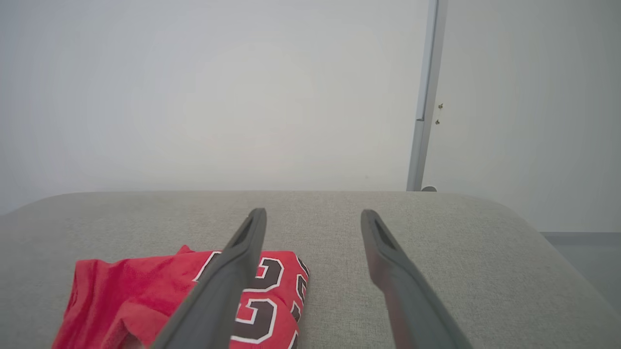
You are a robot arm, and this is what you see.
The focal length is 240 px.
the spot at pixel (527, 293) depth (from camera): 22.6 centimeters
3D dist the garment at (136, 301) to the spot at pixel (409, 205): 36.0 centimeters
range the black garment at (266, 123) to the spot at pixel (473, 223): not in view
